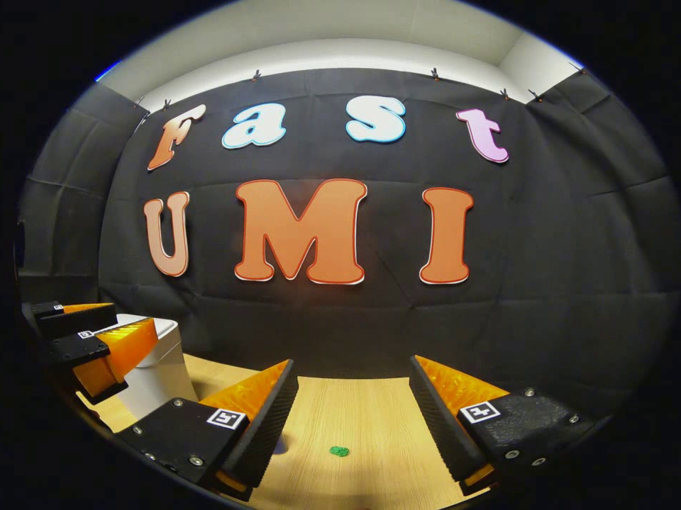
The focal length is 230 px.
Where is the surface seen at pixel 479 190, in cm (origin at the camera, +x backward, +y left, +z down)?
(-52.0, -38.5, -20.7)

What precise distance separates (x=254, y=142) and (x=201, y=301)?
0.58 m

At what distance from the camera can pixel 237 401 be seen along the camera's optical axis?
81 mm

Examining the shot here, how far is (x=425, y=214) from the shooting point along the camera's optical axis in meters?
0.54

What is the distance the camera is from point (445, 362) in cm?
56.8

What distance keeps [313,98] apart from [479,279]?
31.77 inches

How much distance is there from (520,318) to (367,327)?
1.653 feet

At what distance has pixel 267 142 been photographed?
1.870ft

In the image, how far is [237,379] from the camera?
550mm

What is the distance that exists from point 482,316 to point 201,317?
2.825 feet

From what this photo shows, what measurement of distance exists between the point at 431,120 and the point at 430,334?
0.72 metres

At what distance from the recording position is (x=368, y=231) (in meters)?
0.55

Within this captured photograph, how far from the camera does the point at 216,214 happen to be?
57.6cm

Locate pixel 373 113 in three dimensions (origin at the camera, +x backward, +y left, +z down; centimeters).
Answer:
(-54.7, -9.4, -48.1)

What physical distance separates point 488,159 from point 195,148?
0.94m

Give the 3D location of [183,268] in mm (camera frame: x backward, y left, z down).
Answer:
(-583, 492, 44)

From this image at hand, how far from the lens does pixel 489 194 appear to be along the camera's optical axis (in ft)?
1.70

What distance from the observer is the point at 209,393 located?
443mm
